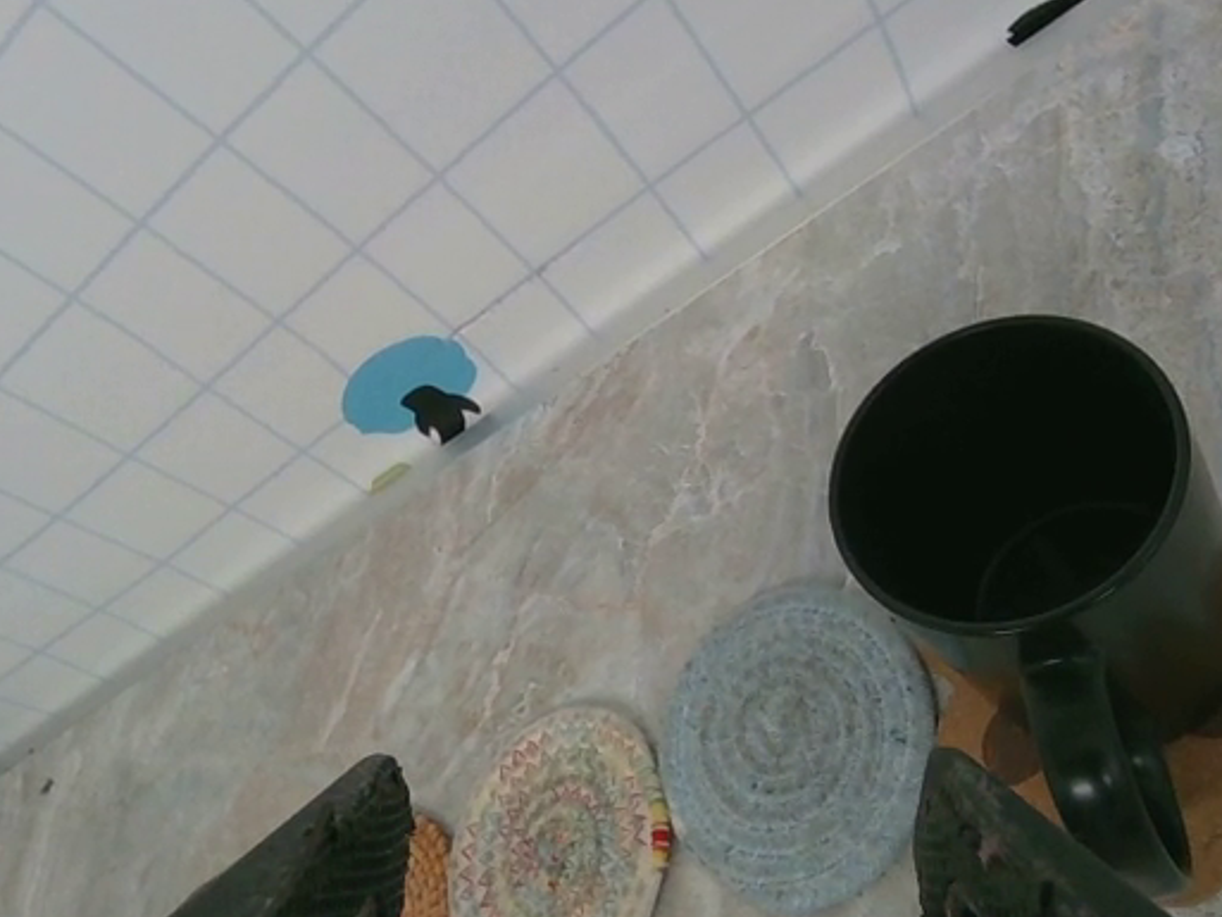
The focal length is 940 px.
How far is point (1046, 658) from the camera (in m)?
0.20
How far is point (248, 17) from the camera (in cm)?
39.2
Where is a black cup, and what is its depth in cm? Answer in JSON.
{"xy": [1027, 510], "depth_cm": 28.5}
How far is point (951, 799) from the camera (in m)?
0.08
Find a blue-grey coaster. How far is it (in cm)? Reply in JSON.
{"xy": [801, 722], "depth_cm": 31.5}
